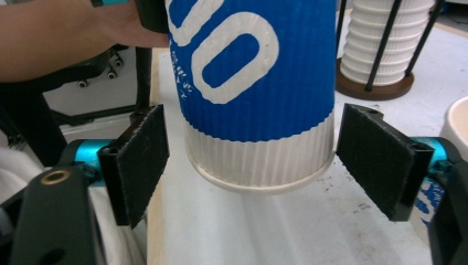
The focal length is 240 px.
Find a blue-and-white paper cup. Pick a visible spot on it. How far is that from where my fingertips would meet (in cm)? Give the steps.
Where the fingertips would meet: pixel (253, 146), depth ≈ 11.2 cm
Blue-and-white paper cup: pixel (252, 46), depth ≈ 8.3 cm
Ahead = object depth − fingertip depth = 8.3 − 11.2 = -2.9 cm
Right of the fingertips ≈ -0.3 cm
Down from the fingertips ≈ -3.6 cm
Straight-line distance = √(ahead² + right² + down²) = √((-2.9)² + (-0.3)² + (-3.6)²) = 4.6 cm
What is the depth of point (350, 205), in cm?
19.5
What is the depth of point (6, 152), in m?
0.276
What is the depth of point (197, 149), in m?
0.113
